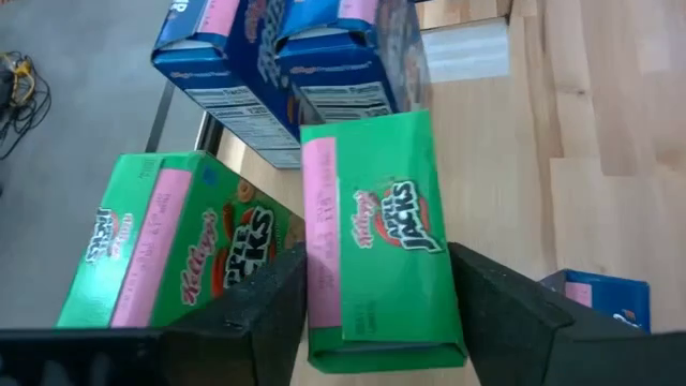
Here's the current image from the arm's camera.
Find the left/right offset of the blue box at pixel x=351, y=58 relative to the tips of the gripper. (Unit: centimeters)
left 0.8 cm
On which side, left or right, of the fingers is the green cereal box at pixel x=191, y=228?
A. right
B. left
B
How far forward is the blue box at pixel x=351, y=58, measured from the fingertips along where the gripper points?
A. 4.0 cm
B. 2.8 cm
A
What forward advance puts the fingertips level with the green cereal box at pixel x=191, y=228? (Unit: centimeters)
1.7 cm
